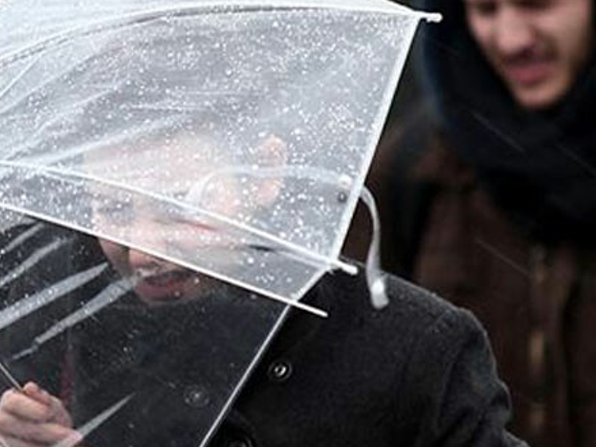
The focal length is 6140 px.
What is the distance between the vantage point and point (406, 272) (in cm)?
1102

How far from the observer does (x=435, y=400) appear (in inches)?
285

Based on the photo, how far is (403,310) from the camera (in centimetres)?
742

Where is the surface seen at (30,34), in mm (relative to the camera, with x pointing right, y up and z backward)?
(-319, 225, -7336)

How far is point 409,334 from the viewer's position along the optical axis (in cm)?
735

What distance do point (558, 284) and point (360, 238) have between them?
0.58 m

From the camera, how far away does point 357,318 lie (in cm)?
746

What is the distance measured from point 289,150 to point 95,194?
23 cm

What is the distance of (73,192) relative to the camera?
23.1ft

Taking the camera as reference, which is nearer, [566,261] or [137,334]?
[137,334]

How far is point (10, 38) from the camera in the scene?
290 inches

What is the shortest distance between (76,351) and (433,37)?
415cm

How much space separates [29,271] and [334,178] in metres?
0.37

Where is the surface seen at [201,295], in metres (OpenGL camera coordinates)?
(-0.11, -0.08, -7.06)

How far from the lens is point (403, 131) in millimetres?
11443

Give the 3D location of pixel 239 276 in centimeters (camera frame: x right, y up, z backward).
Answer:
(-7, -6, -687)

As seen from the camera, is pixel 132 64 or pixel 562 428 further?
pixel 562 428

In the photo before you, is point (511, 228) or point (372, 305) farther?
point (511, 228)

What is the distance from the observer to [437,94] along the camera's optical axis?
436 inches

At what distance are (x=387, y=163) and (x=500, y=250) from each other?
1.84 feet

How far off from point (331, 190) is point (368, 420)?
0.42 meters
